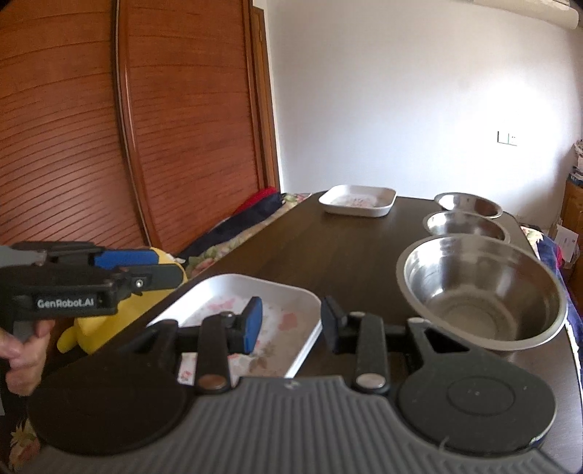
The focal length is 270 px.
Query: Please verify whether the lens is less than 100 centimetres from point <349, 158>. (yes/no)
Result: No.
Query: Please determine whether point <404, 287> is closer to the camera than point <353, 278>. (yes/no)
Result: Yes.
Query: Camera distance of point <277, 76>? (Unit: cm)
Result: 200
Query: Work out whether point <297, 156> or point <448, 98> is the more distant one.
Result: point <297, 156>
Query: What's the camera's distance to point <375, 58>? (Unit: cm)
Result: 157
